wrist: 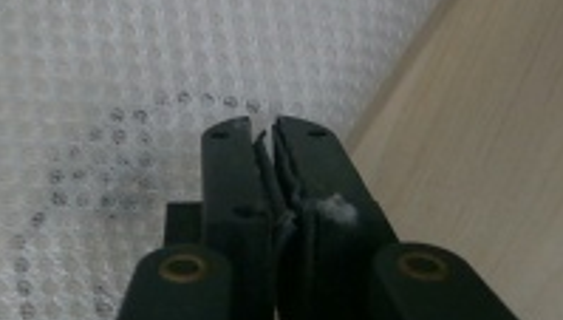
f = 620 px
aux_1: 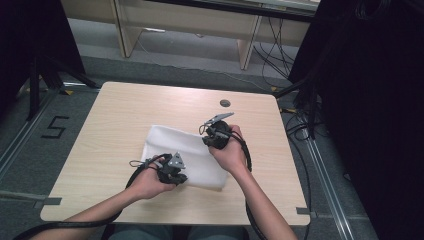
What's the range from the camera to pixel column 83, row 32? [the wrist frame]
approximately 116 mm
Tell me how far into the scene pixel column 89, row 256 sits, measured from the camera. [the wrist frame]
approximately 105 mm
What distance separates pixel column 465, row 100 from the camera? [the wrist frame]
approximately 142 mm
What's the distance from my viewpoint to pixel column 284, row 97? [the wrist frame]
approximately 128 mm
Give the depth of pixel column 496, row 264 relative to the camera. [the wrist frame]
approximately 132 mm
